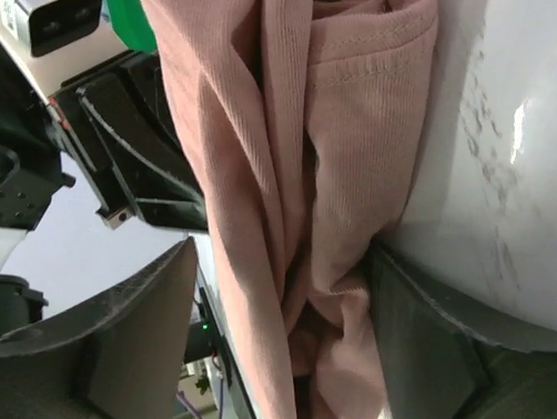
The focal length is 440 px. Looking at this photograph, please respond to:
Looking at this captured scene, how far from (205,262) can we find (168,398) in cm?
59.7

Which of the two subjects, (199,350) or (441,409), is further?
(199,350)

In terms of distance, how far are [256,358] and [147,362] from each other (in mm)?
53

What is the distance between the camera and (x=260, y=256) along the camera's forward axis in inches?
4.97

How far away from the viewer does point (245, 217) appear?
0.121 m

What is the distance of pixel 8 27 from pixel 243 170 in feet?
0.600

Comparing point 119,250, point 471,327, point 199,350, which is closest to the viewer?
point 471,327

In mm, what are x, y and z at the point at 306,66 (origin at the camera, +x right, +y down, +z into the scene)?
(7, -34, 100)

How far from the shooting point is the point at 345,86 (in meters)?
0.101

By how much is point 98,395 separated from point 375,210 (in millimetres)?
80

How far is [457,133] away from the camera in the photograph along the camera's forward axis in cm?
9.9

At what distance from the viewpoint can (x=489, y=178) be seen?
0.093 meters

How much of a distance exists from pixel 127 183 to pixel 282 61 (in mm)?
186

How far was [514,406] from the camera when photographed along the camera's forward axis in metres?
0.057

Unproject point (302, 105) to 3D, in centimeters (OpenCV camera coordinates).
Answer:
(0.6, -2.6, 10.5)

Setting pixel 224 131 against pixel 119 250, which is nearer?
pixel 224 131

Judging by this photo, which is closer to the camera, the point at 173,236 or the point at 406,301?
the point at 406,301

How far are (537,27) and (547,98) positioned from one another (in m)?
0.013

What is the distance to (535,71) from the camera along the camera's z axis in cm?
7.6

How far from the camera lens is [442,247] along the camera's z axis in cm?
11.5

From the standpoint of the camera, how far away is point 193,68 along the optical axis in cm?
11.0

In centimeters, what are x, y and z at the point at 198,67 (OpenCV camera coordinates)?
(-2.0, -3.5, 10.5)

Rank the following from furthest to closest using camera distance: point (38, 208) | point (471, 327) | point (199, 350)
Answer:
point (199, 350)
point (38, 208)
point (471, 327)
